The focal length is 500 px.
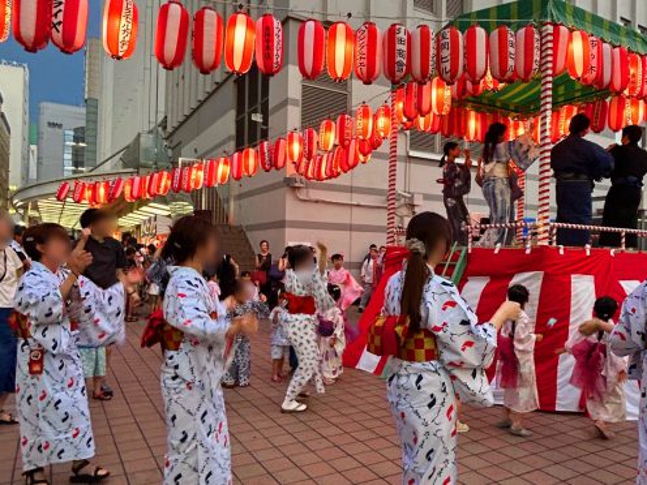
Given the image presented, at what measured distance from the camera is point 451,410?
2.70 metres

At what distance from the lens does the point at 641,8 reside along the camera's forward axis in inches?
839

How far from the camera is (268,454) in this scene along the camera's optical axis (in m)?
4.68

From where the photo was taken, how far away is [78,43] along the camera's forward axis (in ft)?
19.8

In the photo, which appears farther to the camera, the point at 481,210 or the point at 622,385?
the point at 481,210

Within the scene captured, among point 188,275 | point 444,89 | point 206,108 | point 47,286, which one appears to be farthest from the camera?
point 206,108

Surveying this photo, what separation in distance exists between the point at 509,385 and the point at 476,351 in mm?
3107

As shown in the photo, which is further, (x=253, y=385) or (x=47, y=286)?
(x=253, y=385)

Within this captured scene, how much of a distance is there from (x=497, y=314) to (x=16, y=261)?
17.8ft

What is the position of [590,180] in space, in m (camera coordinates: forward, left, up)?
(7.12, -3.92, 0.91)

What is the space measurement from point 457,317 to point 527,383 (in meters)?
3.21

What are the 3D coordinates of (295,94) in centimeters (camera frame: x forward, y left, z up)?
(1601, 86, 466)

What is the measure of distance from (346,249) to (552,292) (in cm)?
1050

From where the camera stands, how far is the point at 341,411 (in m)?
6.02

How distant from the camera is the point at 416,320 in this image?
8.57ft

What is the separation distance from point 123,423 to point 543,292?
5308 mm

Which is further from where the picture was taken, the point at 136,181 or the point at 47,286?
the point at 136,181

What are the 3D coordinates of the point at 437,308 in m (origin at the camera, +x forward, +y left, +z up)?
(2.60, -0.60, -0.35)

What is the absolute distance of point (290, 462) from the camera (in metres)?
4.48

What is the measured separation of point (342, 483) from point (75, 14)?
18.5 ft

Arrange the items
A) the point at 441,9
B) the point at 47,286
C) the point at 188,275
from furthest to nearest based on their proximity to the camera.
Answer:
the point at 441,9 > the point at 47,286 > the point at 188,275

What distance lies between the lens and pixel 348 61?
831cm

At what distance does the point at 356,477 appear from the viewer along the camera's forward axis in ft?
13.6
